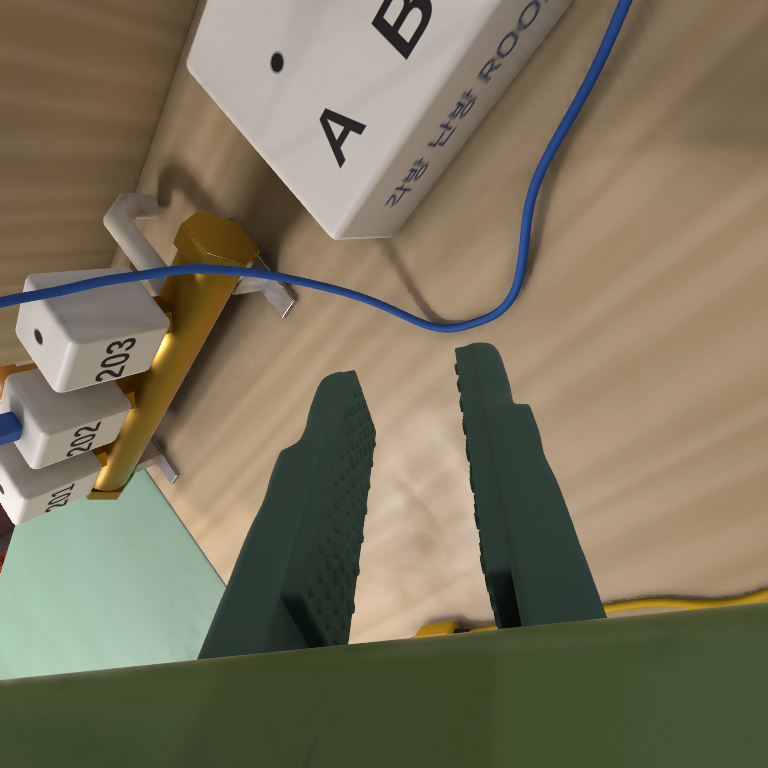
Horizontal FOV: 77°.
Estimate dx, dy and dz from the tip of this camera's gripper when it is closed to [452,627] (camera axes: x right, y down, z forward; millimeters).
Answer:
(31, 148, 137)

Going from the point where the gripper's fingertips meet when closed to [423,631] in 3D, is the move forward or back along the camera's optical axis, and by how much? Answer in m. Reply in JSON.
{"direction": "forward", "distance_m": 0.149}

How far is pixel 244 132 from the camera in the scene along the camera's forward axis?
0.213 m

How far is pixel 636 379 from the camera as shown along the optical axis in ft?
0.657

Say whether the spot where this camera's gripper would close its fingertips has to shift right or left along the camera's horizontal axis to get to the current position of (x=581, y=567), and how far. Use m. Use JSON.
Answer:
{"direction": "right", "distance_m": 0.016}

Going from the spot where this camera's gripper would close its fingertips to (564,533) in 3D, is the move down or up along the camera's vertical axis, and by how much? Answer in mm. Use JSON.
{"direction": "down", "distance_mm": 25}

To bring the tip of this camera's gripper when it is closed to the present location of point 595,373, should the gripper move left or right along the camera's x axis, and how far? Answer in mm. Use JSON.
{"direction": "right", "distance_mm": 82}

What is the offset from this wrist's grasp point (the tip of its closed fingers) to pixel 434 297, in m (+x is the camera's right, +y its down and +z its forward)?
(0.016, -0.038, 0.094)

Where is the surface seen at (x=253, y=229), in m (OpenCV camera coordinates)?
(-0.079, -0.094, 0.292)

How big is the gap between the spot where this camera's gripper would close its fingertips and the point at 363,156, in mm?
93

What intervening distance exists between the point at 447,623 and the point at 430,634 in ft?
0.039

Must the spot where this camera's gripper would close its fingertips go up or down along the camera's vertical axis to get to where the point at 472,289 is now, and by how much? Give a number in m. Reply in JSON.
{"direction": "up", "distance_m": 0.040}

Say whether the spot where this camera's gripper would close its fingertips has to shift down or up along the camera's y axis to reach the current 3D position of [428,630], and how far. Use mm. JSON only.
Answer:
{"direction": "down", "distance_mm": 154}

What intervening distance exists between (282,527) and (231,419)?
0.940 feet

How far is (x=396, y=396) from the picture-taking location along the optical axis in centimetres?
26.8

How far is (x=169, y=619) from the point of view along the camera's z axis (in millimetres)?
498

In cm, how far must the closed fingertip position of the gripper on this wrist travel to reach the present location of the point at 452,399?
10.8

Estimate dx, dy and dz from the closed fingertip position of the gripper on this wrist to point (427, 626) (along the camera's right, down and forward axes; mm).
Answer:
(18, 154, 152)

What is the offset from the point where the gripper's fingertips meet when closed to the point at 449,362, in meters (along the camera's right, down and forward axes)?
(0.024, -0.006, 0.099)
